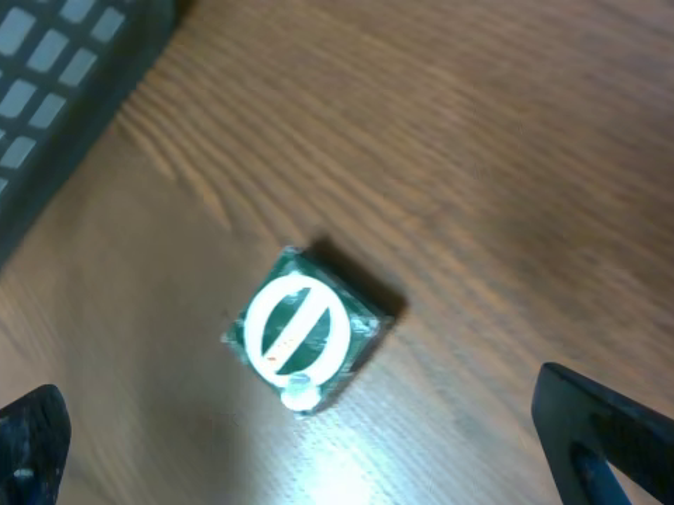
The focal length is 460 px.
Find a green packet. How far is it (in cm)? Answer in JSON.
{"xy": [308, 327], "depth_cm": 22.0}
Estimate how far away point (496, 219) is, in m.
0.21
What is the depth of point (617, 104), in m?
0.20
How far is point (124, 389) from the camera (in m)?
0.30
